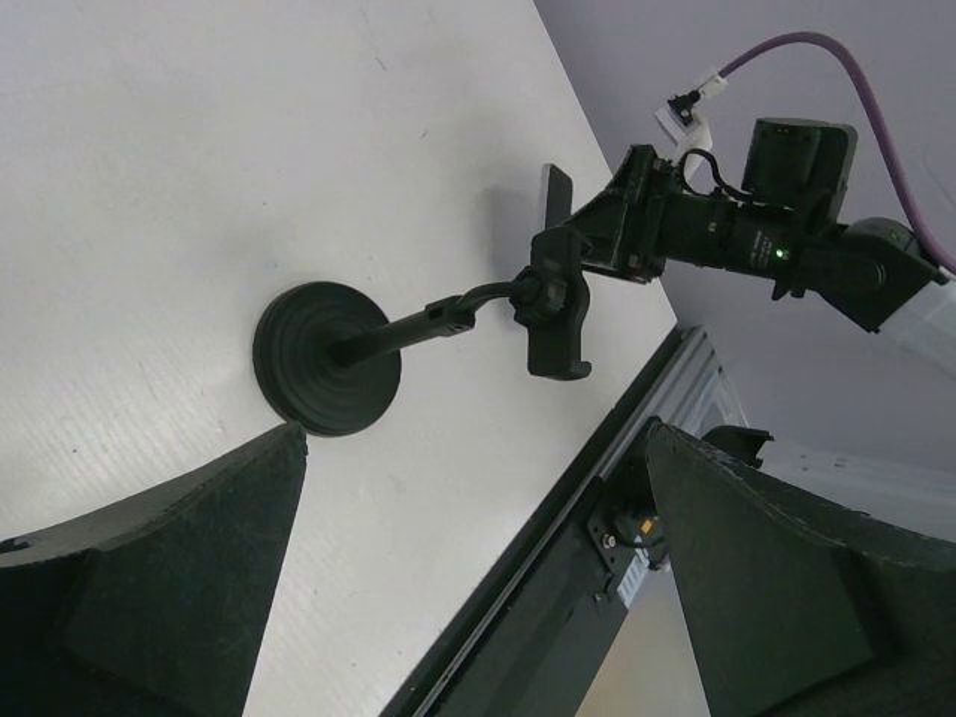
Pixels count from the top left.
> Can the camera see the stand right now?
Yes.
